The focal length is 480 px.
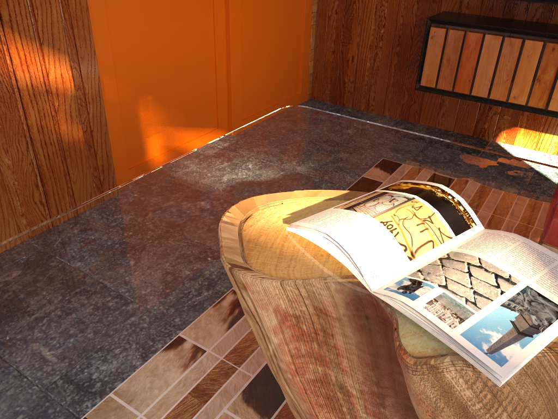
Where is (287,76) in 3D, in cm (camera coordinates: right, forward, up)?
(6, 318, 88)

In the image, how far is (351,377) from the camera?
0.59m

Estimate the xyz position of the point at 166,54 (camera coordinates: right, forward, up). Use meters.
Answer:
(-0.53, 2.28, 0.73)

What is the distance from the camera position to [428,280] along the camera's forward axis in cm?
73

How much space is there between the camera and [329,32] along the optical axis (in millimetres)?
3231

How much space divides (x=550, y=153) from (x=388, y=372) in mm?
2667

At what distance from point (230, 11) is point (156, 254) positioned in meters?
2.03

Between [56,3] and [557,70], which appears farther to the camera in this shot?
[557,70]

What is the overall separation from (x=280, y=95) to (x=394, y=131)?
6.53ft

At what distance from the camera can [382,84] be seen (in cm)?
318

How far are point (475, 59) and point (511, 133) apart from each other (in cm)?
60

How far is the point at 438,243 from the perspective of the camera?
0.83 meters

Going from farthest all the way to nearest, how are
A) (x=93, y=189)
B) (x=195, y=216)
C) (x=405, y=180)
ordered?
(x=93, y=189) → (x=405, y=180) → (x=195, y=216)

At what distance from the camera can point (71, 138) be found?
1.92 meters

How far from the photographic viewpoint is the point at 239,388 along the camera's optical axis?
0.57m

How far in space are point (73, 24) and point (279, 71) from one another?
59.8 inches

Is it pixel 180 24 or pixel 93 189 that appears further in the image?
pixel 180 24

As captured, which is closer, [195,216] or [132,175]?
[195,216]

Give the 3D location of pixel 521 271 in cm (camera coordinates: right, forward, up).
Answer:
(37, 75, -10)

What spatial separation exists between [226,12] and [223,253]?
2040 mm

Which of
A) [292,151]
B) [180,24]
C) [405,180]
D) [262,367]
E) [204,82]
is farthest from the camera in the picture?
[204,82]

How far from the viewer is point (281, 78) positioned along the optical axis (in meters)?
3.13

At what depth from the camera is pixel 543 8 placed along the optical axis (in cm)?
252
